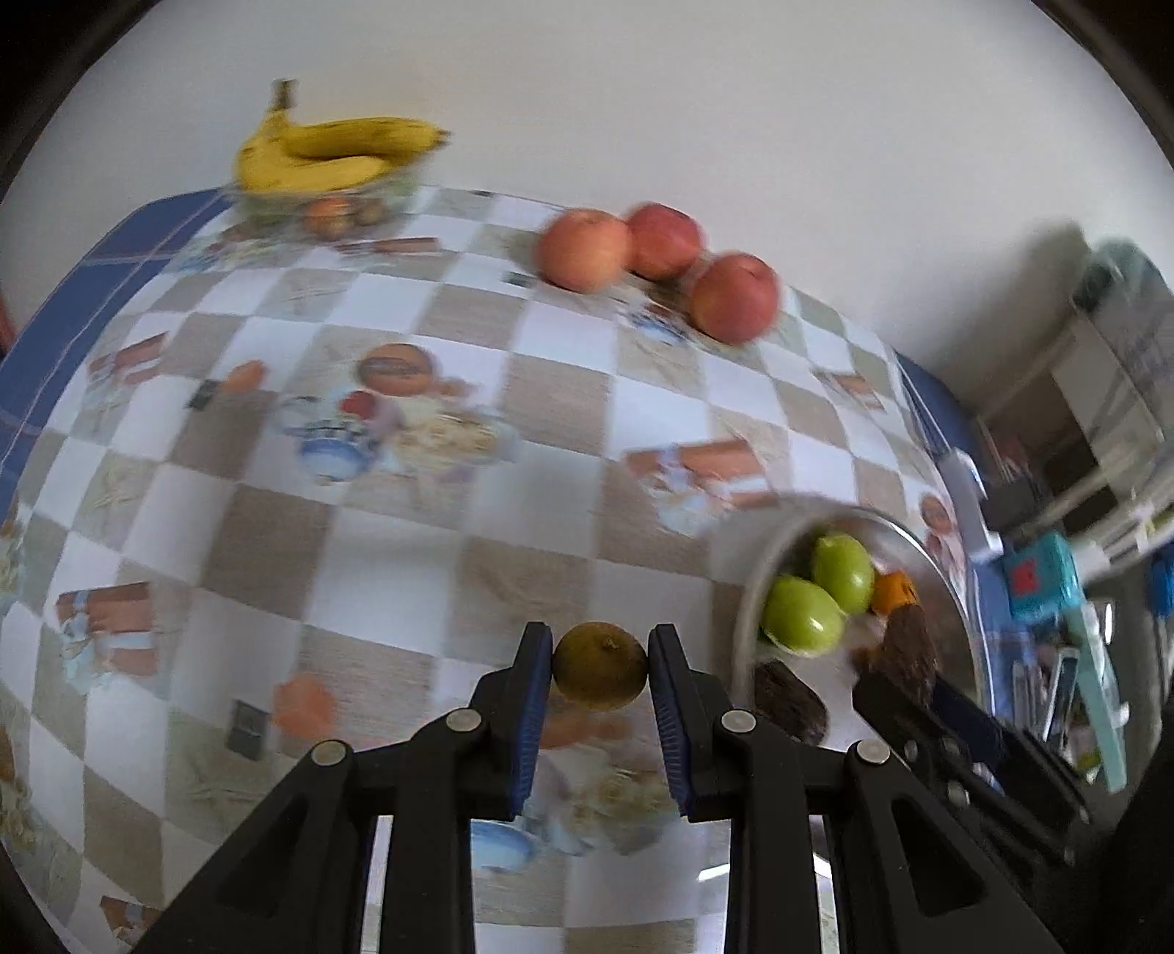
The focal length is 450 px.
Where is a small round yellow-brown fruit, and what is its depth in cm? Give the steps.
Position in the image: (601, 664)
Endpoints: (556, 646), (643, 685)
Size in the image = √((643 - 556)² + (685 - 646)²) = 95 px
True size ≈ 2.5 cm
Depth = focal length × true size / size in the image = 450 × 2.5 / 95 = 11.8 cm
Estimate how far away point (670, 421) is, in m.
0.27
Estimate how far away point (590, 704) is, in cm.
11.5
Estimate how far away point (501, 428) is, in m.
0.24
